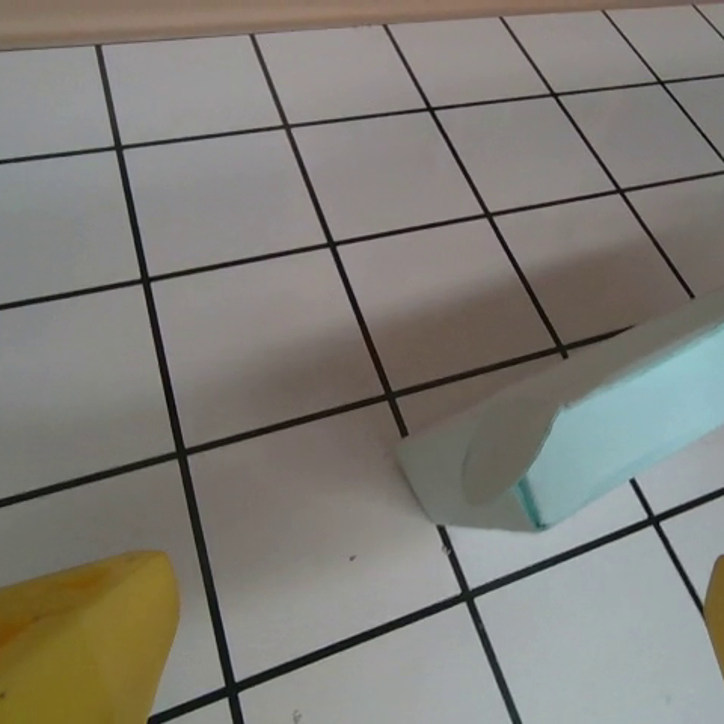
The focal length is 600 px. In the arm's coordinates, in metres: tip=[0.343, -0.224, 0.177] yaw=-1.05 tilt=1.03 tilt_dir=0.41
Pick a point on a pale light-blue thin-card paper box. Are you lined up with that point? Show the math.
Pale light-blue thin-card paper box: at (551, 444)
Spot straight below the gripper: (360, 673)
Error right in the picture ≈ 0.041 m
Error up in the picture ≈ 0.049 m
Picture right, in the arm's axes = (cos(yaw), sin(yaw)) = (cos(-1.05), sin(-1.05)) = (0.498, -0.867)
Picture up, in the arm's axes = (-sin(yaw), cos(yaw)) = (0.867, 0.498)
Move = error right × picture right + error up × picture up = 0.041 × (0.498, -0.867) + 0.049 × (0.867, 0.498) = (0.063, -0.011) m
New position = tip + move = (0.343, -0.224) + (0.063, -0.011) = (0.406, -0.235) m
Length of the move = √(0.063² + (-0.011)²) = 0.064 m
Lined up (within 0.02 m)? 0.064 ≥ 0.02, so no
